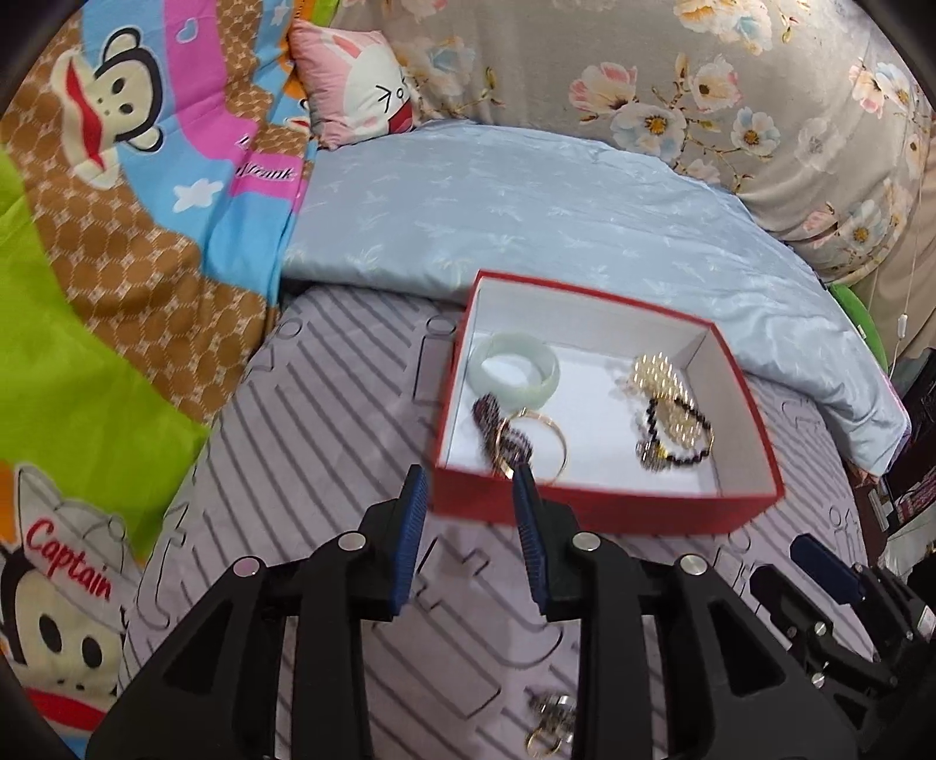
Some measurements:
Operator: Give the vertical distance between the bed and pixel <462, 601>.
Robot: It's 0.0 inches up.
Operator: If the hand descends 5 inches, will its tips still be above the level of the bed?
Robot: No.
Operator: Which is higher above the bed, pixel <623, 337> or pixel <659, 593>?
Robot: It's pixel <659, 593>.
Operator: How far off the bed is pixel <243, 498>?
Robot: It's 0.0 inches up.
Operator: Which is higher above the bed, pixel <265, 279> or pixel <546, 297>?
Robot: Pixel <546, 297> is higher.
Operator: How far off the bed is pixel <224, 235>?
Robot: It's 2.3 inches up.
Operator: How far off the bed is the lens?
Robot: It's 8.3 inches up.
